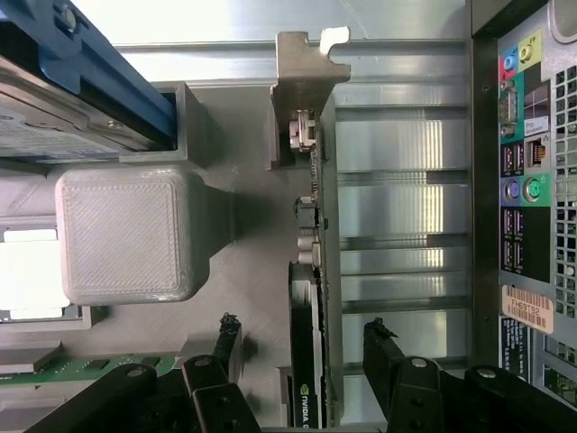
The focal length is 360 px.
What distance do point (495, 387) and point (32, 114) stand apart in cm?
15.1

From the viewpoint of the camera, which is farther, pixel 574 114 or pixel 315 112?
pixel 574 114

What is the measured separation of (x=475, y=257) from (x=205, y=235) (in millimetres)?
178

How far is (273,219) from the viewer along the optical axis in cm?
21.3

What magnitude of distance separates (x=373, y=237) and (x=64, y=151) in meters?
0.174

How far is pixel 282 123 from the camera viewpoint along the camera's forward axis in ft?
0.485

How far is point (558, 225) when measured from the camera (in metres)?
0.163

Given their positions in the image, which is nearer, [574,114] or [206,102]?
[574,114]

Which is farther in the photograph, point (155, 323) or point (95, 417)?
point (155, 323)

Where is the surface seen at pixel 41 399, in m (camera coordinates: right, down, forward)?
(-0.148, 0.107, 0.210)

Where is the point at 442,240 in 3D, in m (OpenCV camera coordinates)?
(0.097, 0.012, 0.222)

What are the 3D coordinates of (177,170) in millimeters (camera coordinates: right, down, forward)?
(-23, -10, 73)

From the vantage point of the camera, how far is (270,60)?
0.704ft

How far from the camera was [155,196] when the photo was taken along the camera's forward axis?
71mm

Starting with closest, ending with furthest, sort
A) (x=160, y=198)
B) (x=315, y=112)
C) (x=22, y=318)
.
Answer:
(x=160, y=198) < (x=315, y=112) < (x=22, y=318)

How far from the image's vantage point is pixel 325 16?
0.214 meters

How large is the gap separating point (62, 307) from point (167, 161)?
102mm

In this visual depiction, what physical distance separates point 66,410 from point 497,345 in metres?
0.220

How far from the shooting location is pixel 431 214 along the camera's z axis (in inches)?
8.70

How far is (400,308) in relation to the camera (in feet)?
0.733

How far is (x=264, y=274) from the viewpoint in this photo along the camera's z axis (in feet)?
0.704

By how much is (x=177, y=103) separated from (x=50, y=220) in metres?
0.103

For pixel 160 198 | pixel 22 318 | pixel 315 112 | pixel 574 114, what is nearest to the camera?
pixel 160 198
